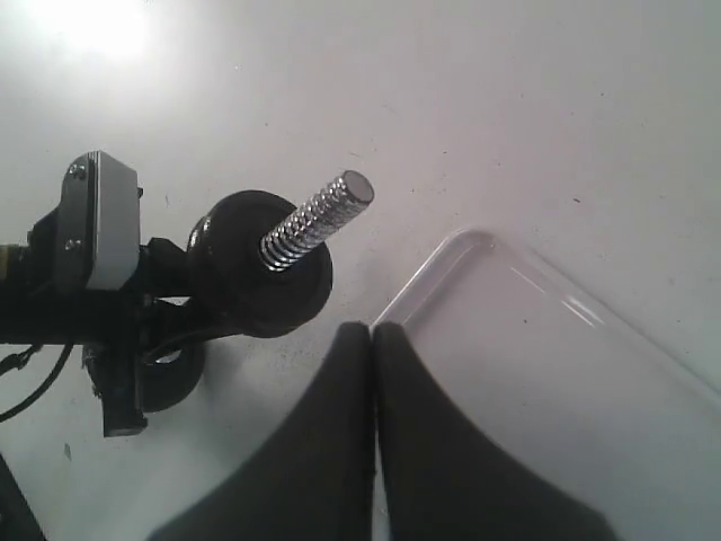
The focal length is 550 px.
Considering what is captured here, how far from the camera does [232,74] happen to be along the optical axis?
21.43 inches

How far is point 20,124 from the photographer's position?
703mm

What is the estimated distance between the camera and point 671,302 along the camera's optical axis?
0.327 metres

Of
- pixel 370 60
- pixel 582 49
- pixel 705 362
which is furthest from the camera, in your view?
pixel 370 60

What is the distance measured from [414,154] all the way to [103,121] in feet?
1.281

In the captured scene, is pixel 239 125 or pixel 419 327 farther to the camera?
pixel 239 125

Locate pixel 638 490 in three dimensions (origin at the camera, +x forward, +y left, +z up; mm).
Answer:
(313, -156, -136)

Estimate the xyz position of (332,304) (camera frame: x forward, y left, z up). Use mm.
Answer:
(430, 20, -45)

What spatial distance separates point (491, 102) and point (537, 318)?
0.527 feet

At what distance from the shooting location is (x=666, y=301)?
0.328 meters

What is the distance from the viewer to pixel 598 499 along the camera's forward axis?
1.047ft

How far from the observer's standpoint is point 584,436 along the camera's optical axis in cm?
32.9

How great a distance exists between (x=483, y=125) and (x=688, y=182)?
136 millimetres

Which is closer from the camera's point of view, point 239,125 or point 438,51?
point 438,51

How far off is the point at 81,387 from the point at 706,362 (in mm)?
520

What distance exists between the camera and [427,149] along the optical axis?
0.421 metres

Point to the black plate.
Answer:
(254, 282)

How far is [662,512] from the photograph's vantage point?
307 millimetres
